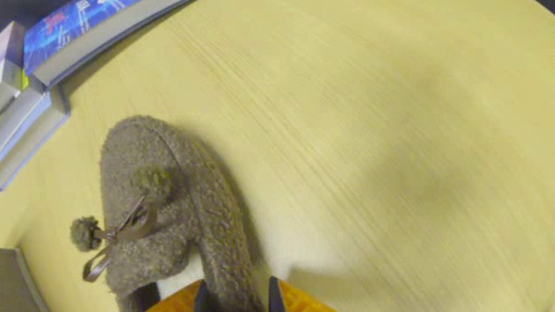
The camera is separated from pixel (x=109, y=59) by 307 millimeters.
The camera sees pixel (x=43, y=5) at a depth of 453 millimeters.
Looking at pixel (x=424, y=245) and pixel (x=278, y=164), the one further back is pixel (x=278, y=164).
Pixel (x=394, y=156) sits 203 millimeters from the camera.
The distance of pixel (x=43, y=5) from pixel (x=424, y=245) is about 856 millimeters.
